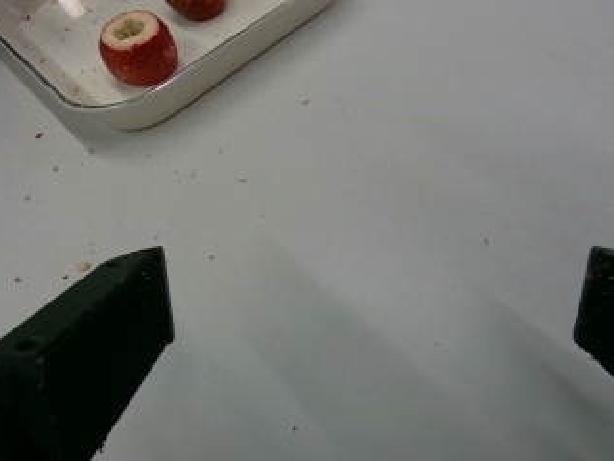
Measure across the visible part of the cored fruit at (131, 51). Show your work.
True span ~ 2.9 cm
Endpoints: (106, 65), (169, 33)
Apparent span = sqrt((169 - 106)**2 + (65 - 33)**2) = 71 px
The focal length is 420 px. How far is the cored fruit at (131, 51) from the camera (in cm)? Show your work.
Depth = focal length * true span / apparent span = 420 * 2.9 / 71 = 17.2 cm
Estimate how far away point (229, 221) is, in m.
0.14
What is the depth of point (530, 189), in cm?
13.8
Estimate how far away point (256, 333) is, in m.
0.12
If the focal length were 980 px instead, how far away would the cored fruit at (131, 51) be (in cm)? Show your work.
Depth = focal length * true span / apparent span = 980 * 2.9 / 71 = 40.0 cm
